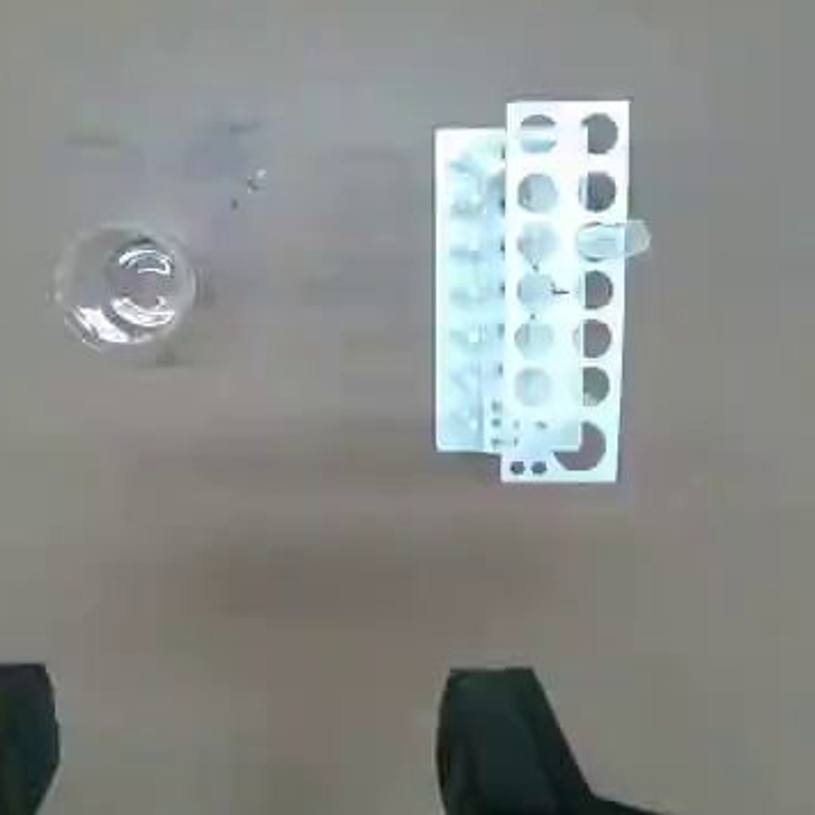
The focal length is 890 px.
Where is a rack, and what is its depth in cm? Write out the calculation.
Location: (538, 288)
Opposite edges: (532, 102), (532, 480)
Size in pixels = 480 - 102 = 378 px
True size ≈ 22.0 cm
Distance from the camera = focal length · true size / size in pixels = 890 · 22.0 / 378 = 51.8 cm
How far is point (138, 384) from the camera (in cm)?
62.4
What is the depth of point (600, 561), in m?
0.639
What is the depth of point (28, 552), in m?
0.644
